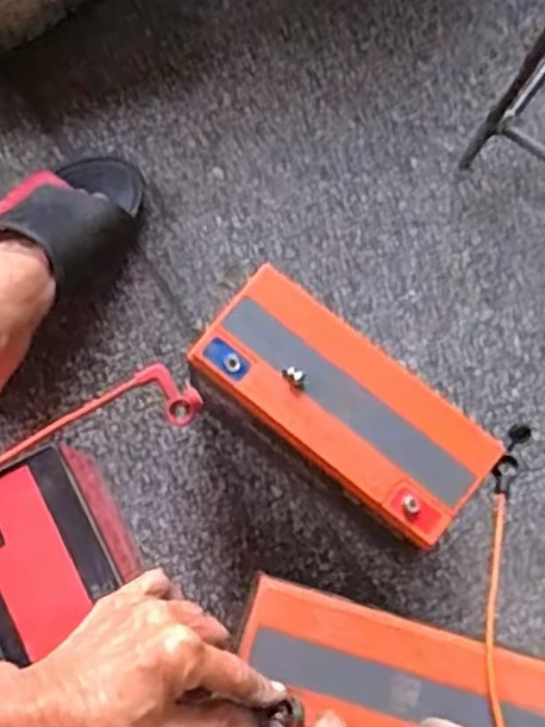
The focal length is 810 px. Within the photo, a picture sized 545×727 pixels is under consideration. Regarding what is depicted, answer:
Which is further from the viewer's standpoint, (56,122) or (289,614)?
(56,122)

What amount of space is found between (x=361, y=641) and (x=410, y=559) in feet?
0.615

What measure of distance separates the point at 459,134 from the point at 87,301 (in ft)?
1.130

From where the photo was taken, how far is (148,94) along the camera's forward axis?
2.266ft

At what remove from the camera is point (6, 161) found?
0.671 m

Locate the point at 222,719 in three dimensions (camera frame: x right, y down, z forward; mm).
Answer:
(-26, 182, 408)

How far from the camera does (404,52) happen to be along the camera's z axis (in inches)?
28.45

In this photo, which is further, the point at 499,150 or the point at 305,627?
the point at 499,150

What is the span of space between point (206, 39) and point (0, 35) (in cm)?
17.4

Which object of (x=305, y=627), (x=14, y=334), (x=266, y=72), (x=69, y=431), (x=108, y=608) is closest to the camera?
(x=108, y=608)

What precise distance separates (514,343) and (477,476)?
0.232m

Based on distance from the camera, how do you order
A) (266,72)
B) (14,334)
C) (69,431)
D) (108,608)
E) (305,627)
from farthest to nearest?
(266,72)
(69,431)
(14,334)
(305,627)
(108,608)

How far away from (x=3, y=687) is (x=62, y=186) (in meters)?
0.389

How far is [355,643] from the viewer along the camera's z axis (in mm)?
455

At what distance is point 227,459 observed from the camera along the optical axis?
63.7 centimetres

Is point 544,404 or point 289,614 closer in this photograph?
point 289,614

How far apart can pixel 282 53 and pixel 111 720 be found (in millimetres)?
558

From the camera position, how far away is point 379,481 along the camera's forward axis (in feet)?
1.554

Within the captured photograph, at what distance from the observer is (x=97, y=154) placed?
0.678 m

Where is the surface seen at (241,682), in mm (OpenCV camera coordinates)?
(-16, 160, 402)

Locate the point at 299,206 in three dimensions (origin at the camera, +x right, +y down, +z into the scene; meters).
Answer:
(0.022, -0.131, 0.687)

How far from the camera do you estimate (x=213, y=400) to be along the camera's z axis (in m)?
0.543

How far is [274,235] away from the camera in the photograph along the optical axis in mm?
678
